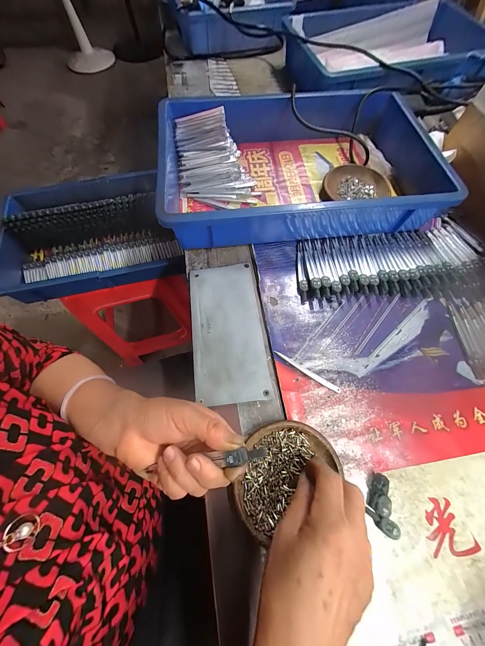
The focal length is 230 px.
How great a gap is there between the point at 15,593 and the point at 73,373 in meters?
0.199

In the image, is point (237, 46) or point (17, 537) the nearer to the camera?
point (17, 537)

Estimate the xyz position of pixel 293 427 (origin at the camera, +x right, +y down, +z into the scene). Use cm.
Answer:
(5.8, 11.9, 26.6)

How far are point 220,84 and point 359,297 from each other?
64.1 centimetres

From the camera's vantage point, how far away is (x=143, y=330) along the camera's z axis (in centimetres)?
99.5

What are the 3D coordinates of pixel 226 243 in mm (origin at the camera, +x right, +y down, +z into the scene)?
(-26, -126, 371)

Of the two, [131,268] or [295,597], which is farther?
[131,268]

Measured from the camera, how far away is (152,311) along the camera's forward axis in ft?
3.244

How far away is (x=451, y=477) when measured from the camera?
0.261 m

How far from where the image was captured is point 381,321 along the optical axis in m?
0.336

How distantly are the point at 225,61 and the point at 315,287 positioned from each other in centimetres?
69.7

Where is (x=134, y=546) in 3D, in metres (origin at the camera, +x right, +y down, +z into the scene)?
(-0.121, 0.252, 0.263)

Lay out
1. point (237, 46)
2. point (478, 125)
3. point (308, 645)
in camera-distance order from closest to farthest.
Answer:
point (308, 645) < point (478, 125) < point (237, 46)

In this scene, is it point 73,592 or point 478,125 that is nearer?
point 73,592

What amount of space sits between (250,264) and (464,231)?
35.6 cm

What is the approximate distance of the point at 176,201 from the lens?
41.3cm

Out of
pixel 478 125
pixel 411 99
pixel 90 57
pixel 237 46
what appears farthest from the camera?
pixel 90 57

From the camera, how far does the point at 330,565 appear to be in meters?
0.157

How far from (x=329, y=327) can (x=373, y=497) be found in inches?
7.81

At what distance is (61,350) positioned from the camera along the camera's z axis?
31.6 centimetres

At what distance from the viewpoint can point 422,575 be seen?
9.02 inches

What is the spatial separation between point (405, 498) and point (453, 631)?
10.2 centimetres

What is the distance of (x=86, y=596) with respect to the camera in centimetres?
18.8
